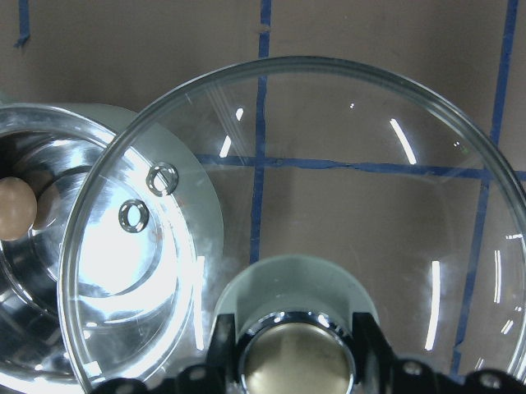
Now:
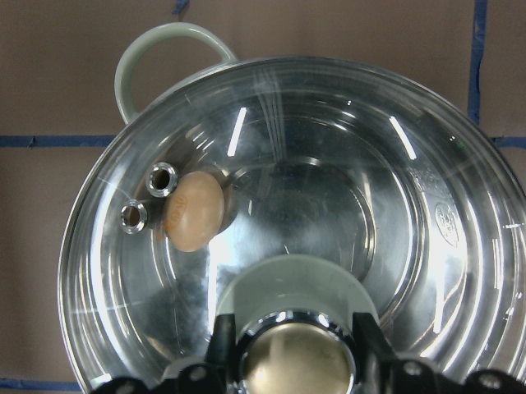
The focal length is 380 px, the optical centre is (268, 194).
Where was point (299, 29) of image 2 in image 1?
[119, 63]
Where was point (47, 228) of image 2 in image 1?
out of view
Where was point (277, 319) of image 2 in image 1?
moved
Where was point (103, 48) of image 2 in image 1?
out of view
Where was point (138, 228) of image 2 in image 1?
out of view
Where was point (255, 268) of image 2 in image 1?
moved
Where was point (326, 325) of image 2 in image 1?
moved
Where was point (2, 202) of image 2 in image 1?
out of view
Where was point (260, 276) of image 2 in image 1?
moved
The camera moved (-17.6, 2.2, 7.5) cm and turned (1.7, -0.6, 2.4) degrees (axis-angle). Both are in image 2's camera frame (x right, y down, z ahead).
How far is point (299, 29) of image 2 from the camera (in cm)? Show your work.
Same point in image 1: (119, 63)
Lens distortion: small
With the camera's turn undone = (119, 63) rotated by (-1.7, 0.6, -2.4) degrees = (120, 82)
Shift in x = 120 - 299 = -179 px
Pixels from centre = 120 - 268 = -148 px
Depth = (focal length · move right - pixels from centre · move ahead) / shift = (380 · (-17.6) - (-148) · 7.5) / (-179) = (-6688 - (-1110)) / (-179) = -5578 / (-179) = 31.2 cm
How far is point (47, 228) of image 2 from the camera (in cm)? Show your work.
Same point in image 1: out of view, so can't triangulate
Depth ≈ 34.5 cm
